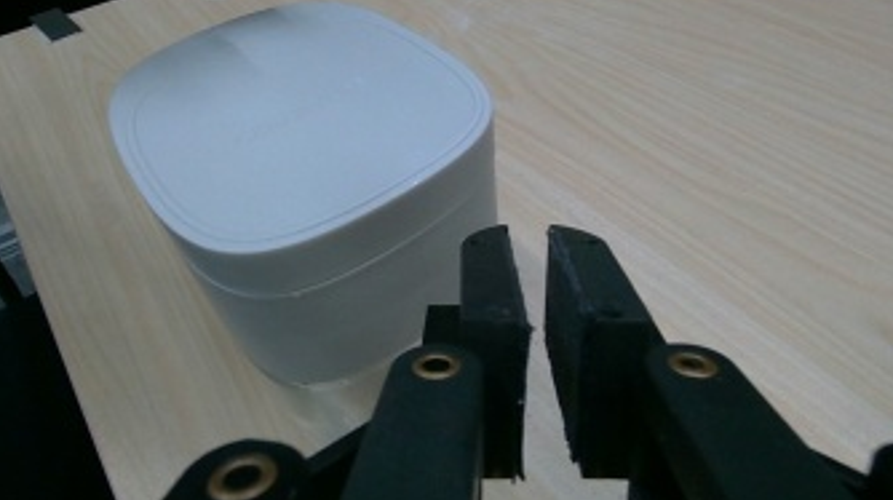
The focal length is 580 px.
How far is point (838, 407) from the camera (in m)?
0.196
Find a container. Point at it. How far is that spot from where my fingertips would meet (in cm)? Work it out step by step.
Where the fingertips would meet: at (523, 282), depth ≈ 11.2 cm
Container: at (303, 124), depth ≈ 12.3 cm
Forward = object depth − fingertip depth = 12.3 − 11.2 = 1.1 cm
Right of the fingertips ≈ -4.6 cm
Down from the fingertips ≈ -3.3 cm
Straight-line distance = √(forward² + right² + down²) = √(1.1² + (-4.6)² + (-3.3)²) = 5.8 cm
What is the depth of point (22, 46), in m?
0.381
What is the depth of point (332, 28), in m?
0.148
